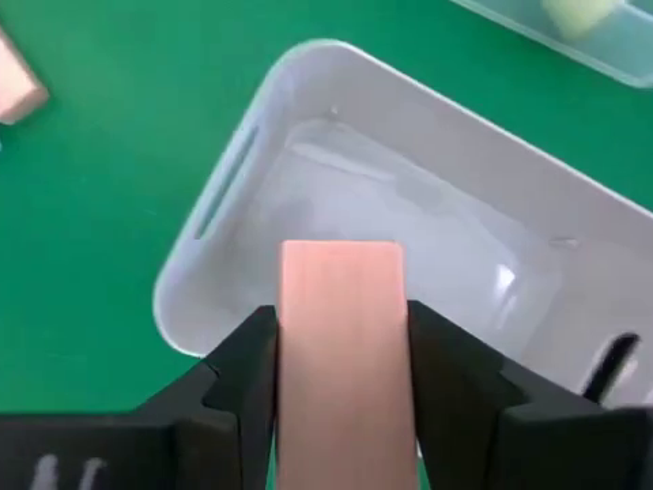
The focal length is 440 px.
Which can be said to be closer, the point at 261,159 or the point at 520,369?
the point at 520,369

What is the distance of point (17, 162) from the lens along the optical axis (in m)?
0.24

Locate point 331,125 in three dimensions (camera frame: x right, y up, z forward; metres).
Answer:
(0.002, 0.067, 0.250)

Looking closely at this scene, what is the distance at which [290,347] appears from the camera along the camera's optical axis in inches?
3.65

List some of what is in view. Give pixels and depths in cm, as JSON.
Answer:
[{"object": "tan-pink block", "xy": [342, 324], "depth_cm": 9.5}]

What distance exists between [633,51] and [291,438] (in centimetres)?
25.0

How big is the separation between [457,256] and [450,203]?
30mm

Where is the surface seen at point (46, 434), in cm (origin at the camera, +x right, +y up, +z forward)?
(-2.2, -1.5, 3.2)

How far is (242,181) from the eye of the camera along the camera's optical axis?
0.775 feet

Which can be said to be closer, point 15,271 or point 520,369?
point 520,369

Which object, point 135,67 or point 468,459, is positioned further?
point 135,67

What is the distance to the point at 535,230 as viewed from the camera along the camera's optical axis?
0.826 feet

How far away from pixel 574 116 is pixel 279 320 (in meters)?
0.24

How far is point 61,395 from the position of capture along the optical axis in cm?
24.4

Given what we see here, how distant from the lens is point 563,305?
243 mm

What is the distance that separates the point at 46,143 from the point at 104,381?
0.466ft

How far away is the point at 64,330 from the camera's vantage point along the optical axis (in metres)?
0.24

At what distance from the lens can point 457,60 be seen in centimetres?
25.4
